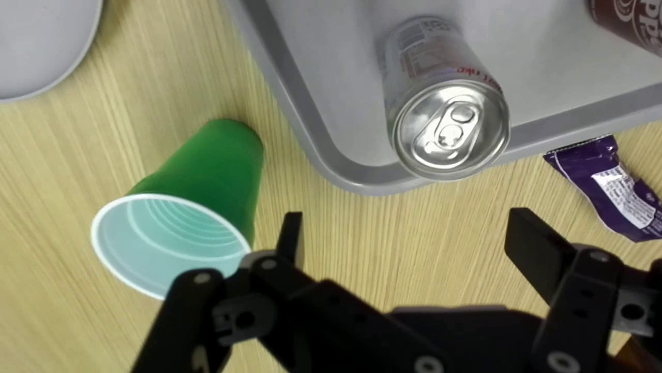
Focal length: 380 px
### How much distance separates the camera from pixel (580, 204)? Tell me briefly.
It's about 32.9 centimetres away.

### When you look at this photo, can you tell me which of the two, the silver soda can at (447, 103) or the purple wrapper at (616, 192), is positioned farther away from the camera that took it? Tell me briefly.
I think the purple wrapper.

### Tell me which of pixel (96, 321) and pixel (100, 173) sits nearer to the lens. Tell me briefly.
Pixel (100, 173) is nearer the lens.

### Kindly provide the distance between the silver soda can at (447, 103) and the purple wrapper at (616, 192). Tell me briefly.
Straight line: 20.5 centimetres.

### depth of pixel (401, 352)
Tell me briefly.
It's 7.2 centimetres away.

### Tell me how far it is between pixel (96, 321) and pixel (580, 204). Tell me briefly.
Around 55.8 centimetres.

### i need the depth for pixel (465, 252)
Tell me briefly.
Around 37.0 centimetres.

